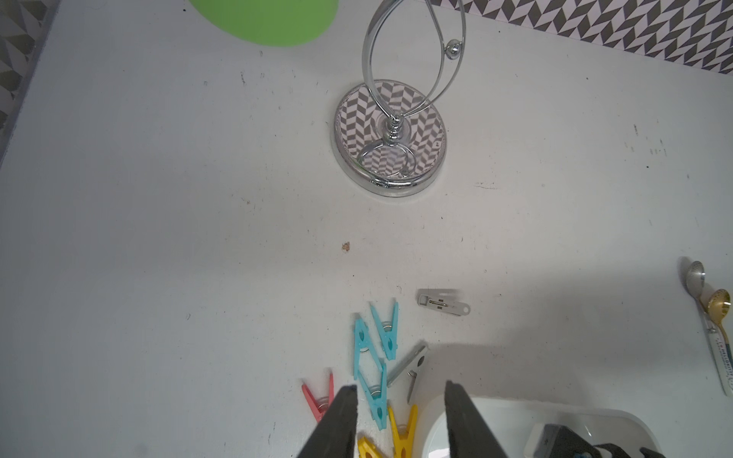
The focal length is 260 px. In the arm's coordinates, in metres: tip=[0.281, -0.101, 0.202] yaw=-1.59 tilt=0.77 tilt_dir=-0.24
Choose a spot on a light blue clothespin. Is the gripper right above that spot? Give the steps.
Light blue clothespin: at (388, 336)
Where the gripper would land: (345, 342)
Offset right in the picture ~ 0.045 m
Offset up in the picture ~ 0.006 m
Picture right, in the arm's axes = (cos(yaw), sin(yaw)) = (cos(-1.59), sin(-1.59)) = (-0.019, -1.000)
Picture up, in the arm's axes = (-sin(yaw), cos(yaw)) = (1.000, -0.019)
Move = offset right * picture right + offset up * picture up = 0.045 * (-0.019, -1.000) + 0.006 * (1.000, -0.019) = (0.005, -0.045) m
Goal = tip + move = (0.281, -0.101) + (0.005, -0.045) = (0.286, -0.146) m
Distance to move = sqrt(0.005**2 + (-0.045)**2) = 0.045 m
Lined up (within 0.02 m)? 0.045 >= 0.02, so no
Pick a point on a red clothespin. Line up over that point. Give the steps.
Red clothespin: at (311, 401)
Where the gripper would land: (345, 342)
Offset right in the picture ~ -0.032 m
Offset up in the picture ~ -0.050 m
Picture right, in the arm's axes = (cos(yaw), sin(yaw)) = (cos(-1.59), sin(-1.59)) = (-0.019, -1.000)
Picture up, in the arm's axes = (-sin(yaw), cos(yaw)) = (1.000, -0.019)
Move = offset right * picture right + offset up * picture up = -0.032 * (-0.019, -1.000) + (-0.050) * (1.000, -0.019) = (-0.049, 0.033) m
Goal = tip + move = (0.281, -0.101) + (-0.049, 0.033) = (0.232, -0.068) m
Distance to move = sqrt((-0.049)**2 + 0.033**2) = 0.059 m
Lined up before the move (within 0.02 m)? 0.059 >= 0.02, so no
